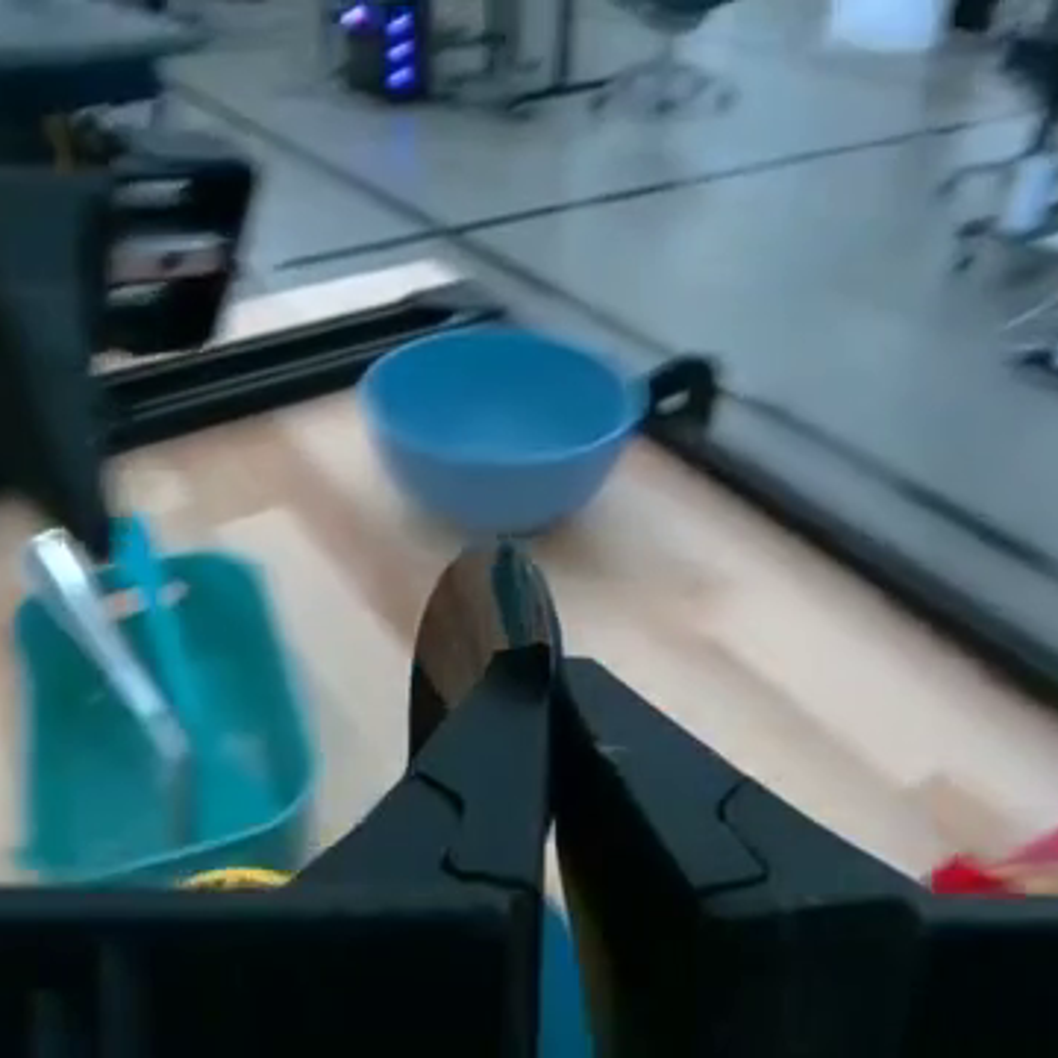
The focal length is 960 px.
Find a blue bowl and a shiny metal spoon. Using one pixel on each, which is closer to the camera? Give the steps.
Blue bowl: at (504, 415), depth ≈ 58.0 cm
Shiny metal spoon: at (72, 612), depth ≈ 40.3 cm
Comparison: 40.3 < 58.0
Closer to the camera: shiny metal spoon
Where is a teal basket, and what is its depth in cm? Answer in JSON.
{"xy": [204, 633], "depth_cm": 44.2}
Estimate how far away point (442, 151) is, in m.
4.169
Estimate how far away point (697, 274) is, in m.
3.140
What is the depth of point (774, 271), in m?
3.164
